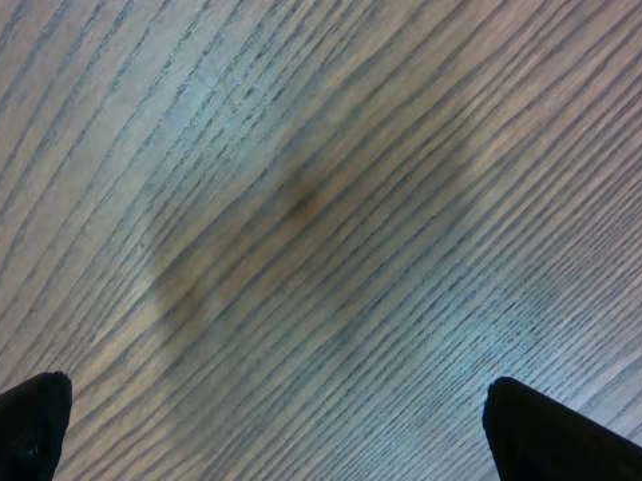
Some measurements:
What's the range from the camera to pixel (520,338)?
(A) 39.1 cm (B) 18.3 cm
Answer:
(B) 18.3 cm
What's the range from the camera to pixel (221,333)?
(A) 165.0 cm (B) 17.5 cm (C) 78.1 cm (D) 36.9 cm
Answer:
(B) 17.5 cm
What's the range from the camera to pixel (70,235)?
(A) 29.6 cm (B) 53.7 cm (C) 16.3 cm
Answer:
(C) 16.3 cm
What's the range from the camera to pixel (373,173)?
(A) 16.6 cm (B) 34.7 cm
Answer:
(A) 16.6 cm
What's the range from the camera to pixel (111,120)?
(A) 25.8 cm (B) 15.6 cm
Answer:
(B) 15.6 cm
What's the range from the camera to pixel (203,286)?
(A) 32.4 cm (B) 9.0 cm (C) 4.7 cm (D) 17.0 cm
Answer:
(D) 17.0 cm
